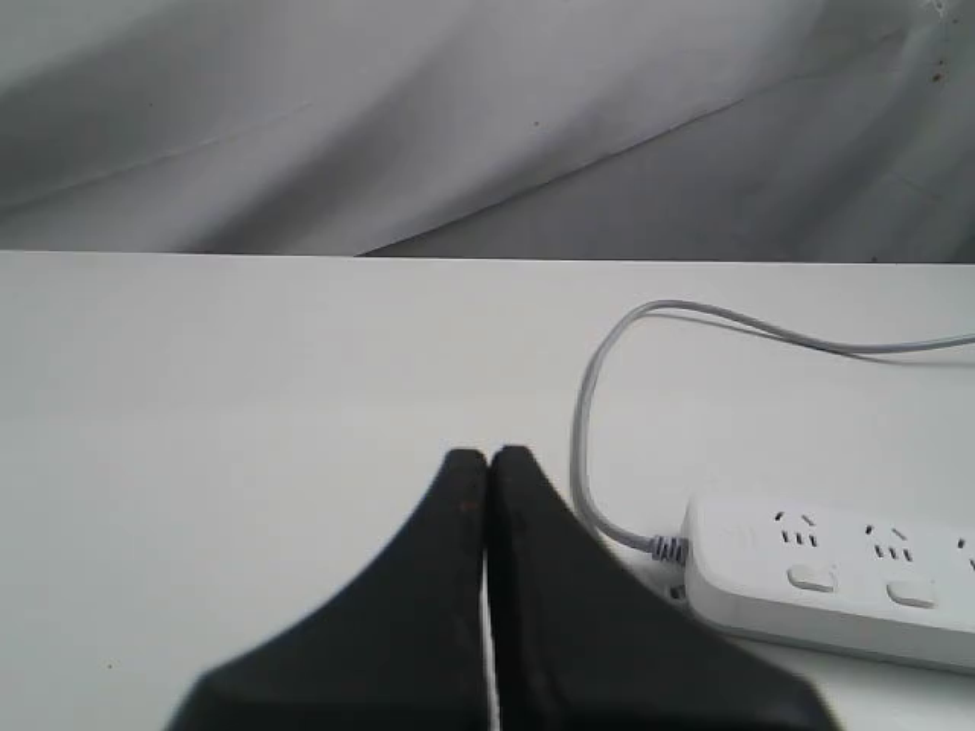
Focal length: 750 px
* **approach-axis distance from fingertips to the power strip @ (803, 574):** 6.6 in
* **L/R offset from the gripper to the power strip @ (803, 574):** right: 5.3 in
